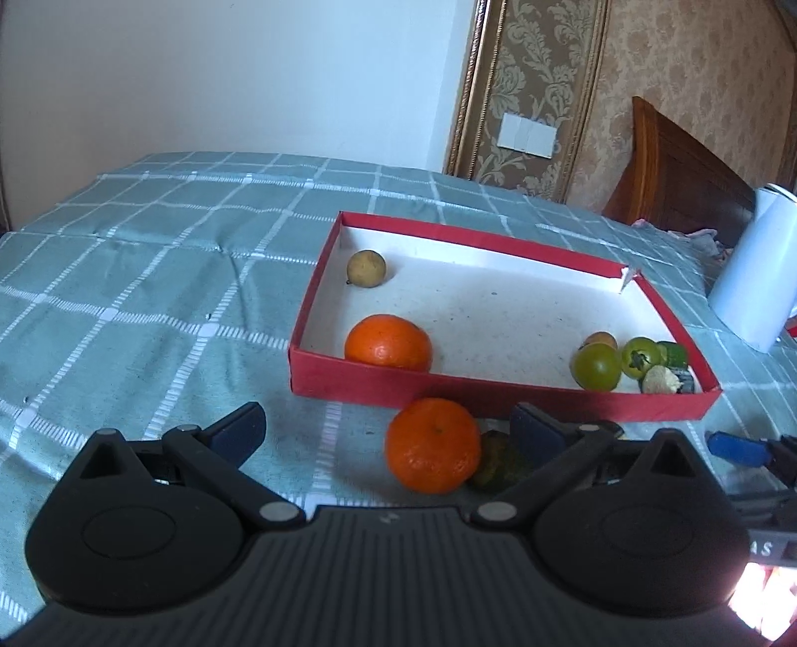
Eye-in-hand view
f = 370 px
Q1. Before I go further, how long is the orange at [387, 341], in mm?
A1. Around 43 mm, longest side.

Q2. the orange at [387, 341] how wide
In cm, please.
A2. Looks like 2.7 cm.

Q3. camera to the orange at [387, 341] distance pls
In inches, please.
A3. The orange at [387, 341] sits about 7.1 in away.

